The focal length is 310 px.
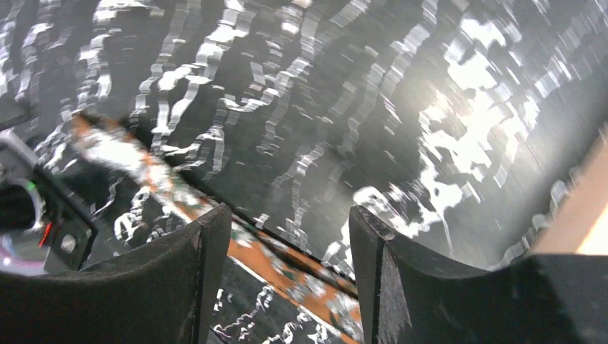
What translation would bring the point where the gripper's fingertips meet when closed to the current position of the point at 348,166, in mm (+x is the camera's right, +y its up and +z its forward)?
(42, 24, 96)

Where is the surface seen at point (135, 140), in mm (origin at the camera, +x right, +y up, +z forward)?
(-173, 35, 316)

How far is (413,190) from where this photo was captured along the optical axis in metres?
0.230

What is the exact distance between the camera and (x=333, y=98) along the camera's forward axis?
244mm

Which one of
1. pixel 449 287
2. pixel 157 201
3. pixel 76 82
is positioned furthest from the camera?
pixel 76 82

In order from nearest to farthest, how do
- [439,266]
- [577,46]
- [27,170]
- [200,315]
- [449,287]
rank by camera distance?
[449,287], [439,266], [200,315], [577,46], [27,170]

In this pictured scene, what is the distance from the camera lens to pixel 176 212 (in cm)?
30.6

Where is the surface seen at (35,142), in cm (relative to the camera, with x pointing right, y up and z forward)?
(-33.3, 4.1, 38.1)

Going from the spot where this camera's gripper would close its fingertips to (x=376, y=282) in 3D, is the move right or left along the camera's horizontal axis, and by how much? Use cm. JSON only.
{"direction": "right", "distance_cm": 3.1}

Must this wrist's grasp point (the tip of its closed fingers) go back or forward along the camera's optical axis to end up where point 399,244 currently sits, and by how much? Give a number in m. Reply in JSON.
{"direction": "back", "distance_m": 0.056}

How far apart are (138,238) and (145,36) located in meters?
0.209

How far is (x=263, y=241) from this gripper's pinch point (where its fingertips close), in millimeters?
133

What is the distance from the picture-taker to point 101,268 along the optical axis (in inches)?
2.90

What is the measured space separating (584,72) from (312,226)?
0.208 meters

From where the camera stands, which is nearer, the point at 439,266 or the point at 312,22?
the point at 439,266

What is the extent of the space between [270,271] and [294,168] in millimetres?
91

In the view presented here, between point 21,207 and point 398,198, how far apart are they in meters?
0.408

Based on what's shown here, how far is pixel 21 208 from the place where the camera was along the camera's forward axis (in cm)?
34.9

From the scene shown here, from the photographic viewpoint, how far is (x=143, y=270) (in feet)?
0.232

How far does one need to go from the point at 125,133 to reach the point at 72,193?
145 millimetres

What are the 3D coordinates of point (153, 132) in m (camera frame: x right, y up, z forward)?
(-0.152, 0.043, 0.311)

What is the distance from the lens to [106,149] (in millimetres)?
285

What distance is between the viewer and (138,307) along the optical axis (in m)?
0.066

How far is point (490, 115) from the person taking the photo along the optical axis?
0.207 meters

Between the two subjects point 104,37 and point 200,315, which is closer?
point 200,315

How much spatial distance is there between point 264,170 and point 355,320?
142mm

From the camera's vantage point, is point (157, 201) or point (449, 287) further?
point (157, 201)
